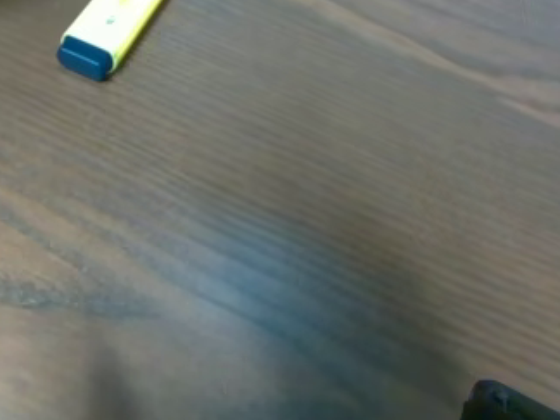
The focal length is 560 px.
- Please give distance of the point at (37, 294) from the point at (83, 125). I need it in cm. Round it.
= 8
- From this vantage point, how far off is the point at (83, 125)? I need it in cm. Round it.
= 22
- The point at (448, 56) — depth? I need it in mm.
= 311
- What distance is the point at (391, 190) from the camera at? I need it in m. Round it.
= 0.25
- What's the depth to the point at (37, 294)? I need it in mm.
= 181
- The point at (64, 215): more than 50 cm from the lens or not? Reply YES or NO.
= NO
